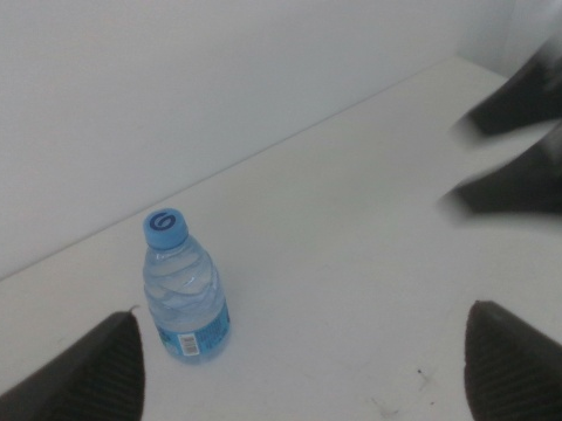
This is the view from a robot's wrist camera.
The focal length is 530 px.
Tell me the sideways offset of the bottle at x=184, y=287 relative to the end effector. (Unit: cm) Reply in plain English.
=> For the bottle at x=184, y=287: 8.5 cm left.
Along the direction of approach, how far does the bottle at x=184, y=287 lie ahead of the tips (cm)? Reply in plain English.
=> Around 27.2 cm forward.
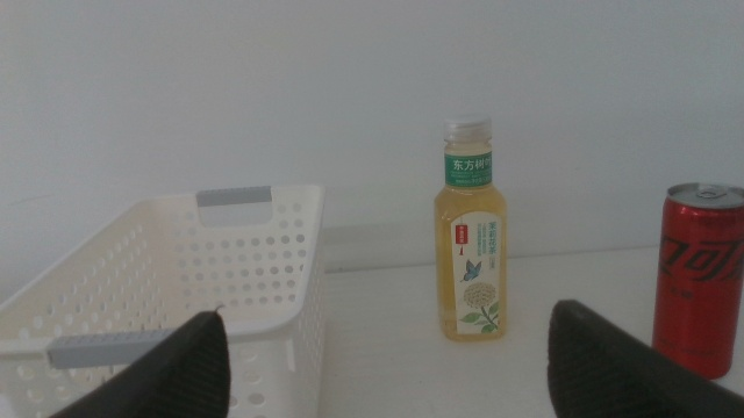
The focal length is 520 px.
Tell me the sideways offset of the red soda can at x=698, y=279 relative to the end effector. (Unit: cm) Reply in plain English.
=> For the red soda can at x=698, y=279: 22.8 cm right.
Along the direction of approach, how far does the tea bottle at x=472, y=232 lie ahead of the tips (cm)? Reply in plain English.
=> Around 29.8 cm forward.
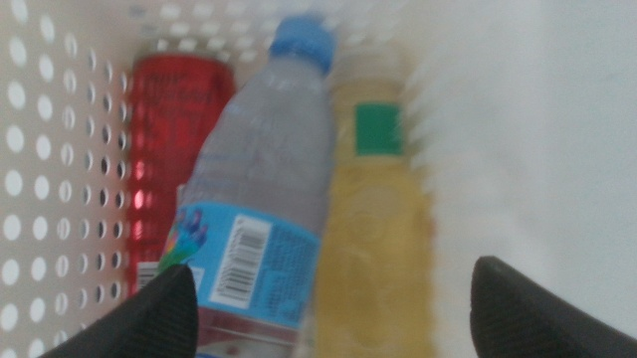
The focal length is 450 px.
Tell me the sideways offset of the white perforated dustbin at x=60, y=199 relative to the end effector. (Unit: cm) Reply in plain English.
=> For the white perforated dustbin at x=60, y=199: 12.1 cm left.
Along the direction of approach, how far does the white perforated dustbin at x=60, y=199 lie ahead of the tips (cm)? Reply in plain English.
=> Around 8.8 cm forward.
